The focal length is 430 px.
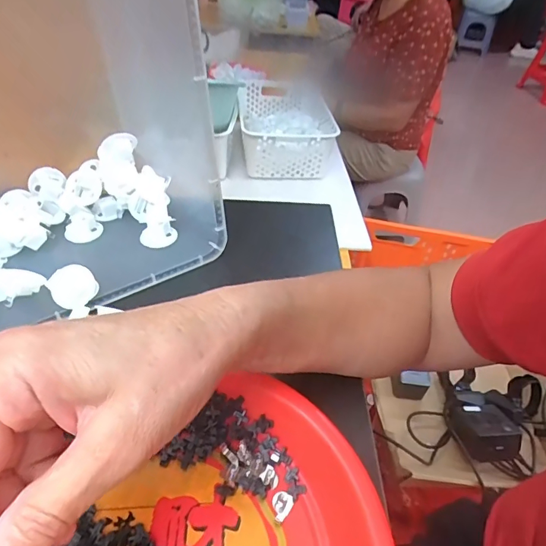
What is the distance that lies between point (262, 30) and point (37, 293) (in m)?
1.907

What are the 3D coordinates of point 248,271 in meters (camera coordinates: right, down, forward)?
(-0.029, -0.002, 0.490)

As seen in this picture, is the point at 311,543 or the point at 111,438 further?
the point at 311,543

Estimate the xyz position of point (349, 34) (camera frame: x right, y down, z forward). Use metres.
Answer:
(0.378, -1.187, 2.123)

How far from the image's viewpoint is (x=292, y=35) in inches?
73.95

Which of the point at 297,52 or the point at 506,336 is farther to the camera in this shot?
the point at 297,52

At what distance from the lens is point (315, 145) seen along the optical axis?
36.11 inches

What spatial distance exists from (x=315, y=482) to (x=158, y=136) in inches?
12.48

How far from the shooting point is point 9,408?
0.142 meters

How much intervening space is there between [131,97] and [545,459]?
795 millimetres

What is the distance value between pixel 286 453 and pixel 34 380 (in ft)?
0.526

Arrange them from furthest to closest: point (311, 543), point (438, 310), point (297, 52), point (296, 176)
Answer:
point (297, 52) > point (296, 176) > point (438, 310) > point (311, 543)

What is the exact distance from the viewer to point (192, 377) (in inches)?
6.50

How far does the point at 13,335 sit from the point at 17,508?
57 millimetres

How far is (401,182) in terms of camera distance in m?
1.573

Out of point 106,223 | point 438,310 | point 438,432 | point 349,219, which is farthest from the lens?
point 349,219

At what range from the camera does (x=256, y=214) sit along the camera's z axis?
46.8cm

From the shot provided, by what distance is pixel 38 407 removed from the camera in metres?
0.146

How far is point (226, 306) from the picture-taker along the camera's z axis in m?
0.190

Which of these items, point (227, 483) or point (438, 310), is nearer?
point (227, 483)

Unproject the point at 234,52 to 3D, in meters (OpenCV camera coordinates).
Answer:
(-0.139, -0.810, 1.574)

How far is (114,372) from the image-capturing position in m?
0.153

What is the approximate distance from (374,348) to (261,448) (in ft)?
0.314
